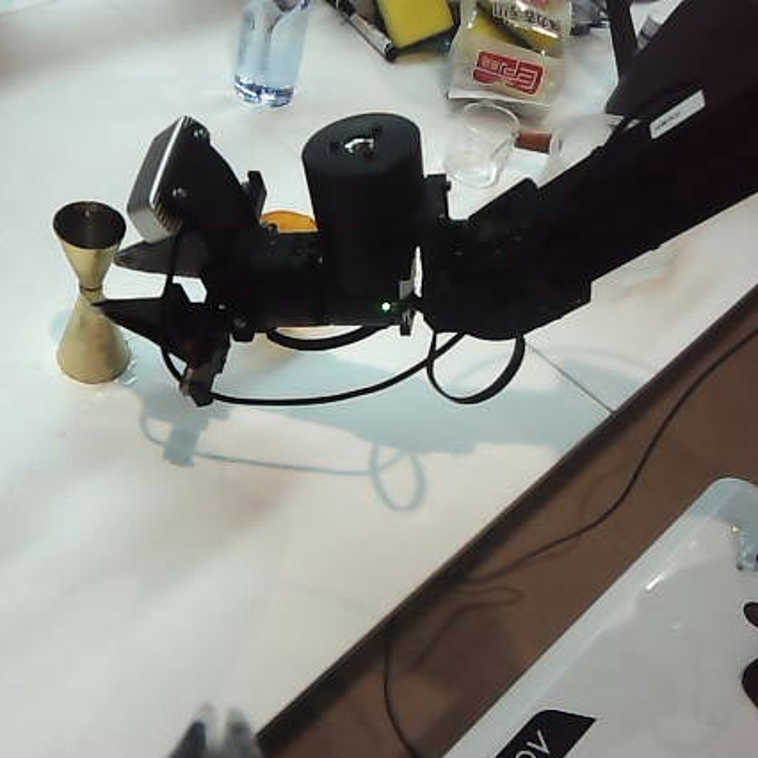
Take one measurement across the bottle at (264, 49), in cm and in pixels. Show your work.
Real span ≈ 5.8 cm
Edge pixels: (240, 46), (299, 55)
Span in pixels = √((299 - 240)² + (55 - 46)²) = 60 px
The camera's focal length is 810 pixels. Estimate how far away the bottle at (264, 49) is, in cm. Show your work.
Distance from the camera = focal length × real span / span in pixels = 810 × 5.8 / 60 = 78.3 cm
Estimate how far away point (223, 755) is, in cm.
45.0
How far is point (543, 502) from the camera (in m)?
1.484
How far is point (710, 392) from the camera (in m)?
1.729
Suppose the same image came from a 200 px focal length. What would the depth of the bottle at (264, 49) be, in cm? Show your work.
Distance from the camera = focal length × real span / span in pixels = 200 × 5.8 / 60 = 19.3 cm
